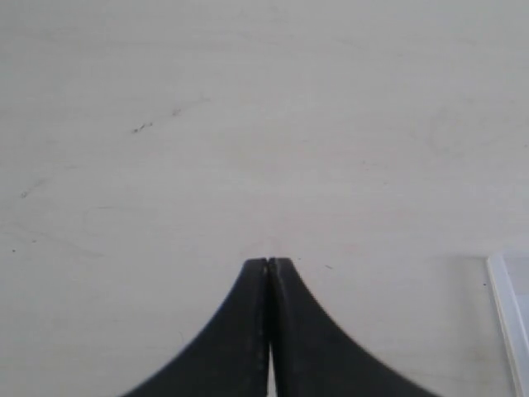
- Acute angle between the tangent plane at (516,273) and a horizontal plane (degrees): 1 deg
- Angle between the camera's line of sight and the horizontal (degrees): 67 deg
